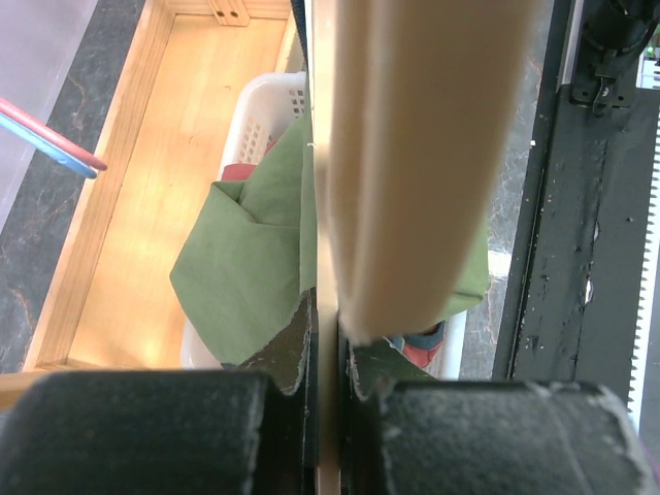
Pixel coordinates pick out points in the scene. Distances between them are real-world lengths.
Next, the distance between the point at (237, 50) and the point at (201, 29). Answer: I get 7 centimeters.
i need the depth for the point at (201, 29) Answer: 61 centimeters or so.
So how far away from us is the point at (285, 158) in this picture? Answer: 33 centimeters or so.
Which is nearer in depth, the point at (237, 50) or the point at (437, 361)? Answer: Pretty sure it's the point at (437, 361).
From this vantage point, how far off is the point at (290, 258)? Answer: The camera is 31 centimeters from the point at (290, 258).
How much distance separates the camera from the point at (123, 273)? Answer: 54 centimeters or so.
